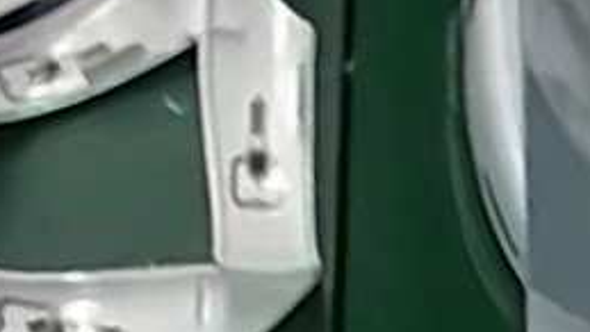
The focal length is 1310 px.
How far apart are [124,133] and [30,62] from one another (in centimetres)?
6.0

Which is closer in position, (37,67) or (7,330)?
(7,330)

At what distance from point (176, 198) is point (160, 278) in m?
0.041

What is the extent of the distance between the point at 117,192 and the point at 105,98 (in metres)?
0.045

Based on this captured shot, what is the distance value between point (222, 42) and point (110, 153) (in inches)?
2.93

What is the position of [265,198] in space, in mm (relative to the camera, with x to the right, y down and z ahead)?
(-13, 15, 591)

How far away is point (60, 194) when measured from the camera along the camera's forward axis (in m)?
0.588

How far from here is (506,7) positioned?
23.65 inches

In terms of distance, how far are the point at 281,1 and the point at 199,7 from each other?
0.128 feet

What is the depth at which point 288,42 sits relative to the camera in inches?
24.13

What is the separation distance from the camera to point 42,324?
561 mm

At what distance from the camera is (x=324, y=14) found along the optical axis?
62.2cm

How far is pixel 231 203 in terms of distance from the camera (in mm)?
580

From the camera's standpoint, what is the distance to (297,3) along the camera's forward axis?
2.031 ft

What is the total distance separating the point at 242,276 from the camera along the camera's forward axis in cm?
56.4

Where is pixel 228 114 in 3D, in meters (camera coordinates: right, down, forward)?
(-0.030, -0.024, 0.603)

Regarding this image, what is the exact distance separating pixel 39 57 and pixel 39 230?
84mm

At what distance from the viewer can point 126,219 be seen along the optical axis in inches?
23.01

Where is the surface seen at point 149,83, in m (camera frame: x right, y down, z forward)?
(-0.068, -0.039, 0.606)

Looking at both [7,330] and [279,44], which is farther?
[279,44]
